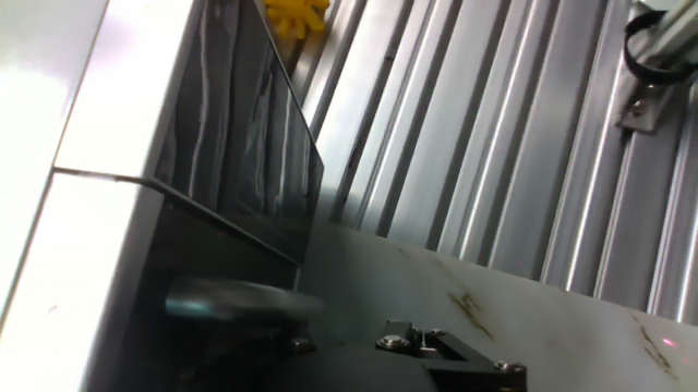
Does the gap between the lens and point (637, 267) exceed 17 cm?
yes
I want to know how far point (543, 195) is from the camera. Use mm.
388 mm
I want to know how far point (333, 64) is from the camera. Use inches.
17.0 in
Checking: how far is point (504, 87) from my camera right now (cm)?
41.4 cm
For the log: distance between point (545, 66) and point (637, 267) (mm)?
174 mm
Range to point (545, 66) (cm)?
41.3 cm
